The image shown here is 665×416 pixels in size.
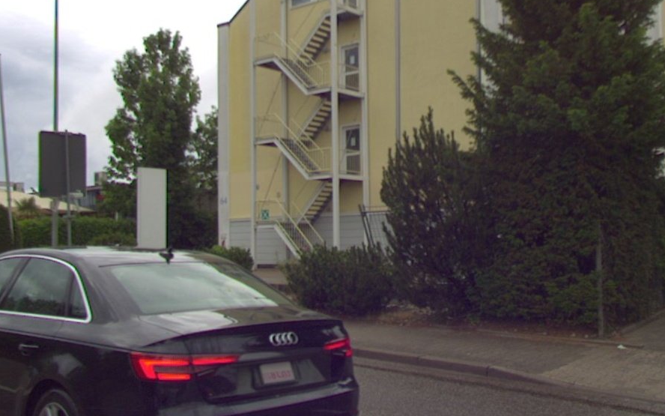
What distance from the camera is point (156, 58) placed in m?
38.3

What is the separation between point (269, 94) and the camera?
32529 millimetres

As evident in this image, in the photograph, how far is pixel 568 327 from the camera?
34.0ft

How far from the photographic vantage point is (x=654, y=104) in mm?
9961

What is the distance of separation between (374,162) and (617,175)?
1881 centimetres

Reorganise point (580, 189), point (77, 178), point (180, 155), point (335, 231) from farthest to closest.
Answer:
1. point (180, 155)
2. point (335, 231)
3. point (77, 178)
4. point (580, 189)

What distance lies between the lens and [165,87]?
37.7 m

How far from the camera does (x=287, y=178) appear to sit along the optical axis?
104ft

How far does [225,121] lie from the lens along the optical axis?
34224 mm

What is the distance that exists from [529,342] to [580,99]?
11.0ft

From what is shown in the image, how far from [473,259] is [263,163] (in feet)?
71.7

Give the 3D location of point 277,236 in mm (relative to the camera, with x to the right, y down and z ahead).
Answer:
(-2327, 1177, 31959)

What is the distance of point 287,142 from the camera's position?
31.7 meters

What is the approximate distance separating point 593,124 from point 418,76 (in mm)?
18177

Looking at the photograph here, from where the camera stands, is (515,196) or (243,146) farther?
(243,146)

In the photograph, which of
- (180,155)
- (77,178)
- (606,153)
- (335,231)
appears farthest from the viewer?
(180,155)

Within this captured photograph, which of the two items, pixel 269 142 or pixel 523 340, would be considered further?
pixel 269 142

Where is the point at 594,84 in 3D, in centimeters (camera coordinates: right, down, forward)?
(368, -169, 1044)

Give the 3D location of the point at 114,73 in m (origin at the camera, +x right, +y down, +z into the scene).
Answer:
(-11.14, -6.66, 38.38)

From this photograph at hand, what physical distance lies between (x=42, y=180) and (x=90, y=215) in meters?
23.2

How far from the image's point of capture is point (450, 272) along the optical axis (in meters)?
11.6

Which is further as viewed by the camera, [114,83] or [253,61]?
[114,83]

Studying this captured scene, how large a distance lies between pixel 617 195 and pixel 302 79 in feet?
67.7
